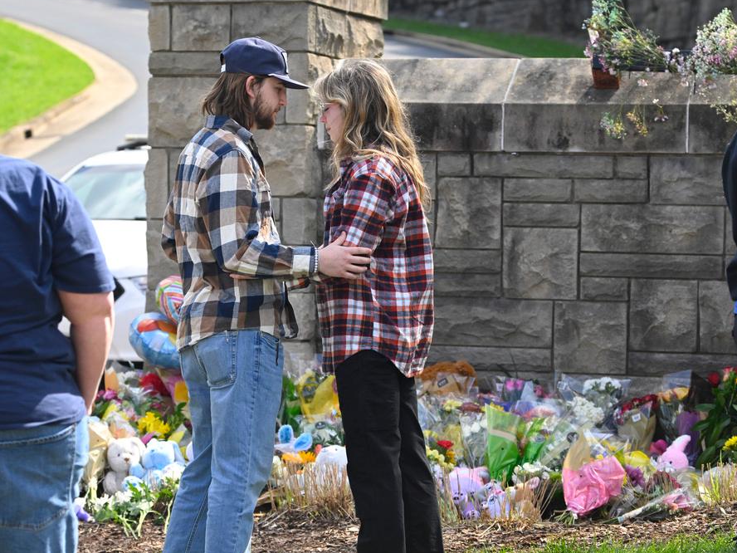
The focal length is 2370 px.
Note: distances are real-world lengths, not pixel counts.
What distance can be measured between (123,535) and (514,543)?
1.60 metres

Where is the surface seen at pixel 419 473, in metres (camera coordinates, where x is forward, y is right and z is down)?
(7.25, 0.16, 0.60)

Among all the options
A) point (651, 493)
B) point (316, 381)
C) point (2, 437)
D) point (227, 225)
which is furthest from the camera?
point (316, 381)

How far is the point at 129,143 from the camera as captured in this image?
21.6m

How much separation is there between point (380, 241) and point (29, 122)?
33.4 meters

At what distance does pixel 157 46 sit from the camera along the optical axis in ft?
39.5

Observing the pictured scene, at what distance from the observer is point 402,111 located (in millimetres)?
7535

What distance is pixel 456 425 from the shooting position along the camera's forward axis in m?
10.3

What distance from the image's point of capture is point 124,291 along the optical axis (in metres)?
14.3

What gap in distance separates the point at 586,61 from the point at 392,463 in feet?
19.4

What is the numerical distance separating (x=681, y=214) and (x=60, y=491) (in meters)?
7.04

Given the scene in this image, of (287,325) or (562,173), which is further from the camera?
(562,173)

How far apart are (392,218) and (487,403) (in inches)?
168

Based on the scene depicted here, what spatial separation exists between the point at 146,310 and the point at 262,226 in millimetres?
5475

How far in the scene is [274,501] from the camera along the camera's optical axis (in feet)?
31.3

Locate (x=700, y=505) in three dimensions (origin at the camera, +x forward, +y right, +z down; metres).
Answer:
(9.10, 1.27, 0.88)

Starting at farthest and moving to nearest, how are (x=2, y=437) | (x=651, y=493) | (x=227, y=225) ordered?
(x=651, y=493)
(x=227, y=225)
(x=2, y=437)

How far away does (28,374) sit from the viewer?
5.04m

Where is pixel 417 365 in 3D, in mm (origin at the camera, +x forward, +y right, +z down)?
(7043, 147, 265)

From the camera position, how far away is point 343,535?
885 cm

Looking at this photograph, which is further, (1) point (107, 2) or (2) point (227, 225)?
(1) point (107, 2)

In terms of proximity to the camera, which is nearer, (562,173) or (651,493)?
(651,493)

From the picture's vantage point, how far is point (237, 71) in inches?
274
